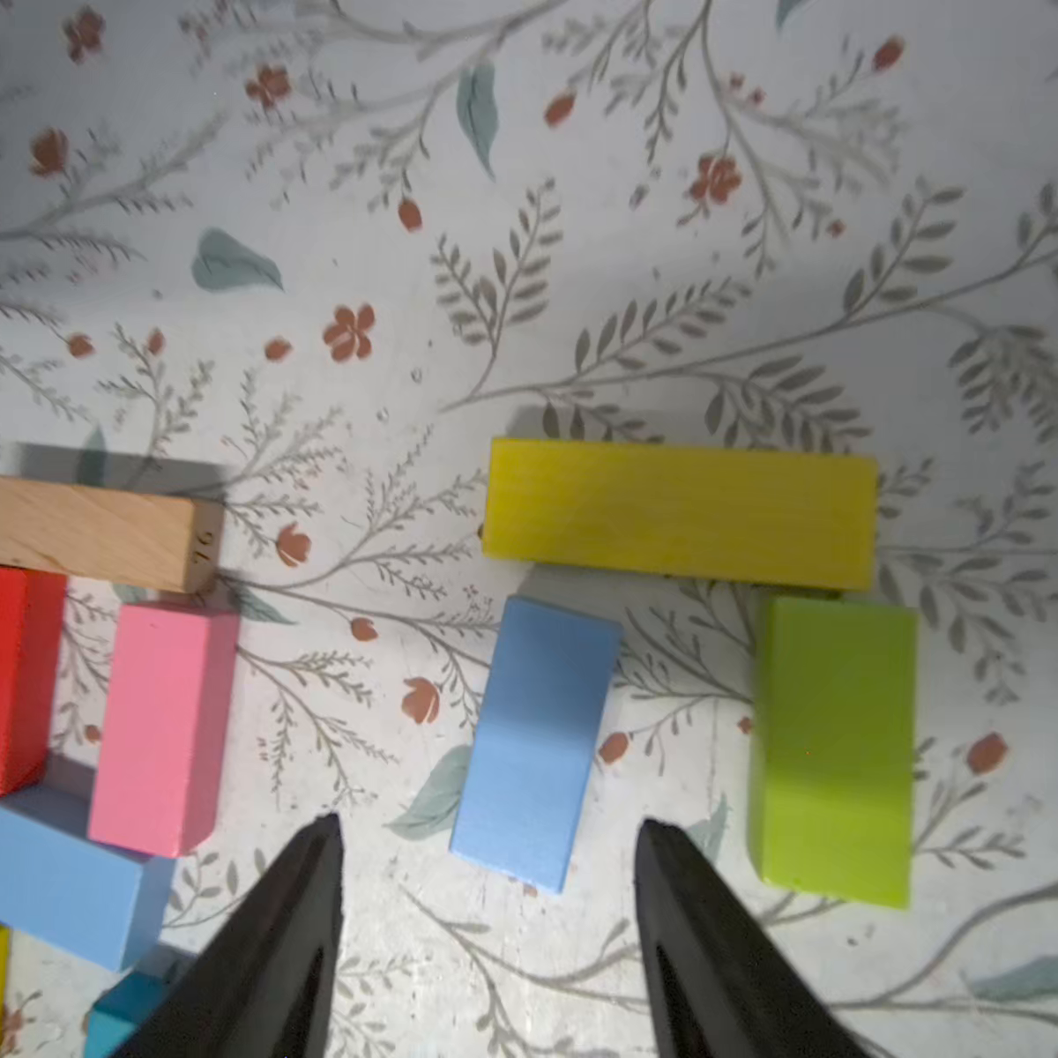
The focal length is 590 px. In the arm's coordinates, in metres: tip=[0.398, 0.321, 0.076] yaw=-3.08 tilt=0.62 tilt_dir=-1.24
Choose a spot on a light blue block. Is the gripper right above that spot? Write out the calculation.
Light blue block: pixel (539, 742)
Spot straight below the gripper: (537, 773)
Error right in the image: about 0.000 m
Error up in the image: about 0.007 m
Image right, in the arm's axes = (cos(yaw), sin(yaw)) = (cos(-3.08), sin(-3.08)) = (-0.998, -0.062)
Image up, in the arm's axes = (-sin(yaw), cos(yaw)) = (0.062, -0.998)
Move = error right * image right + error up * image up = 0.000 * (-0.998, -0.062) + 0.007 * (0.062, -0.998) = (0.000, -0.007) m
New position = tip + move = (0.398, 0.321) + (0.000, -0.007) = (0.398, 0.314) m
Length of the move = sqrt(0.000^2 + (-0.007)^2) = 0.007 m
Lined up (within 0.02 m)? 0.007 < 0.02, so yes
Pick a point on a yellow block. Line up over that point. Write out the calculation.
Yellow block: pixel (680, 511)
Spot straight below the gripper: (537, 773)
Error right in the image: about 0.034 m
Error up in the image: about 0.058 m
Image right, in the arm's axes = (cos(yaw), sin(yaw)) = (cos(-3.08), sin(-3.08)) = (-0.998, -0.062)
Image up, in the arm's axes = (-sin(yaw), cos(yaw)) = (0.062, -0.998)
Move = error right * image right + error up * image up = 0.034 * (-0.998, -0.062) + 0.058 * (0.062, -0.998) = (-0.030, -0.060) m
New position = tip + move = (0.398, 0.321) + (-0.030, -0.060) = (0.368, 0.261) m
Length of the move = sqrt((-0.030)^2 + (-0.060)^2) = 0.067 m
Lined up already (within 0.02 m)? 0.067 >= 0.02, so no
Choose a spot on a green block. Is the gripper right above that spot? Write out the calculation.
Green block: pixel (834, 751)
Spot straight below the gripper: (537, 773)
Error right in the image: about 0.066 m
Error up in the image: about 0.008 m
Image right, in the arm's axes = (cos(yaw), sin(yaw)) = (cos(-3.08), sin(-3.08)) = (-0.998, -0.062)
Image up, in the arm's axes = (-sin(yaw), cos(yaw)) = (0.062, -0.998)
Move = error right * image right + error up * image up = 0.066 * (-0.998, -0.062) + 0.008 * (0.062, -0.998) = (-0.065, -0.012) m
New position = tip + move = (0.398, 0.321) + (-0.065, -0.012) = (0.333, 0.309) m
Length of the move = sqrt((-0.065)^2 + (-0.012)^2) = 0.066 m
Lined up (within 0.02 m)? 0.066 >= 0.02, so no
